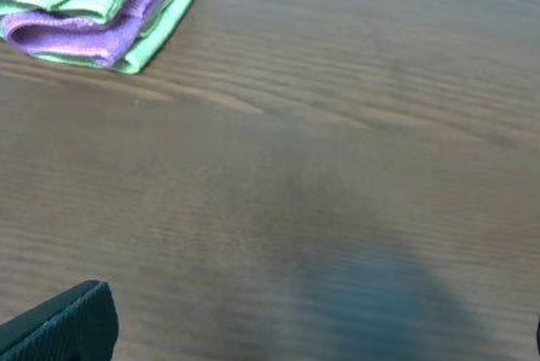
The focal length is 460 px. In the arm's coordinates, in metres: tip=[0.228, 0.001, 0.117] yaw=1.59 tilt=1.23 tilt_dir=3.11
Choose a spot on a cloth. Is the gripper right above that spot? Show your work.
Cloth: pixel (40, 33)
Going straight down, the gripper lands: below the image
Error right in the image ~ -0.171 m
Error up in the image ~ 0.213 m
Image right, in the arm's axes = (cos(yaw), sin(yaw)) = (cos(1.59), sin(1.59)) = (-0.019, 1.000)
Image up, in the arm's axes = (-sin(yaw), cos(yaw)) = (-1.000, -0.019)
Move = error right * image right + error up * image up = -0.171 * (-0.019, 1.000) + 0.213 * (-1.000, -0.019) = (-0.210, -0.175) m
Goal = tip + move = (0.228, 0.001) + (-0.210, -0.175) = (0.018, -0.174) m
Length of the move = sqrt((-0.210)**2 + (-0.175)**2) = 0.273 m
Lined up (within 0.02 m)? 0.273 >= 0.02, so no
